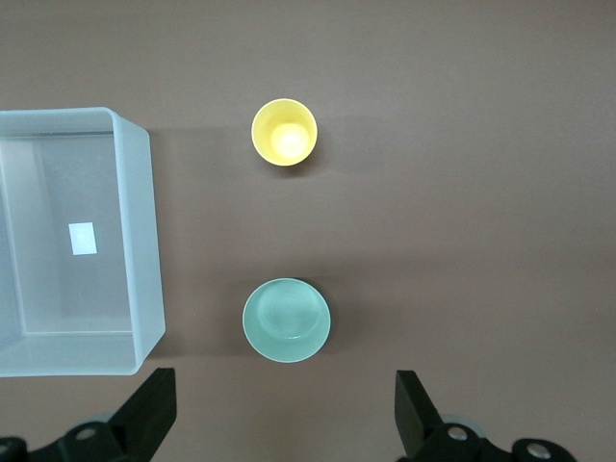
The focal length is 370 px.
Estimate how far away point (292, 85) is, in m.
0.505
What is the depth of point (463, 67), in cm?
49.6
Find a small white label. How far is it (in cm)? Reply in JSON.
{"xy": [82, 231], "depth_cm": 53.9}
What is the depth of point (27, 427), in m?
0.589
